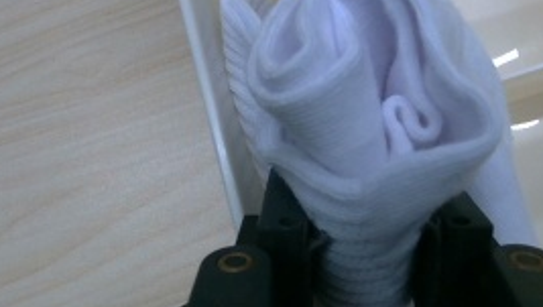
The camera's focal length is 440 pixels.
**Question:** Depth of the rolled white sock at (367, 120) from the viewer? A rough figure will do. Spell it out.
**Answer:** Eight centimetres.

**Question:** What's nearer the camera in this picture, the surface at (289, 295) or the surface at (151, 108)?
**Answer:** The surface at (289, 295).

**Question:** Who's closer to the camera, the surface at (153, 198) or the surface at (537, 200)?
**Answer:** The surface at (537, 200).

